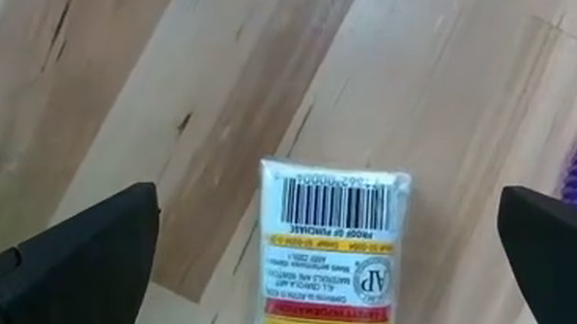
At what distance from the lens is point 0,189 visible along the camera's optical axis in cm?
13.1

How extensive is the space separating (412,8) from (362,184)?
5.4cm

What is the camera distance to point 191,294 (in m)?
0.14

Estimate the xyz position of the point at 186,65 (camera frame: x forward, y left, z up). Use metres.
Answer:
(0.134, 0.027, 0.026)

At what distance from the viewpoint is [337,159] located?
5.43 inches

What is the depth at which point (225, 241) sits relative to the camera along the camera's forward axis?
0.446 ft

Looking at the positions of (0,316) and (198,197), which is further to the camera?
(198,197)

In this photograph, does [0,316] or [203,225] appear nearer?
[0,316]

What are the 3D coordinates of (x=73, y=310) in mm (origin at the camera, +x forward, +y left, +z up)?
(74, 31, -21)

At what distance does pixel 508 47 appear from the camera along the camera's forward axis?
0.14 metres

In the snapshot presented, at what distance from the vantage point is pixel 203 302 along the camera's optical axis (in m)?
0.14

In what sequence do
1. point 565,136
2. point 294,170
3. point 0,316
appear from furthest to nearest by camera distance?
1. point 565,136
2. point 294,170
3. point 0,316

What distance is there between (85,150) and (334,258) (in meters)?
0.07

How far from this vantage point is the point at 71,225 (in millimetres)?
83

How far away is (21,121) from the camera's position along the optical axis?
0.13 meters

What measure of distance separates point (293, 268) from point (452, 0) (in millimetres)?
85

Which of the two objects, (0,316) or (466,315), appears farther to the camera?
(466,315)

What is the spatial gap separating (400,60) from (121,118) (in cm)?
7.7

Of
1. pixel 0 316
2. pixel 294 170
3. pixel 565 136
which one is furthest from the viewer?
pixel 565 136

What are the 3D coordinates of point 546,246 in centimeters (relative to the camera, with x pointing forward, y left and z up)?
(9.2, -4.6, -1.5)

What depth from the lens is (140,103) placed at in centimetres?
13.3

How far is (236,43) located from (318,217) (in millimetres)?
52
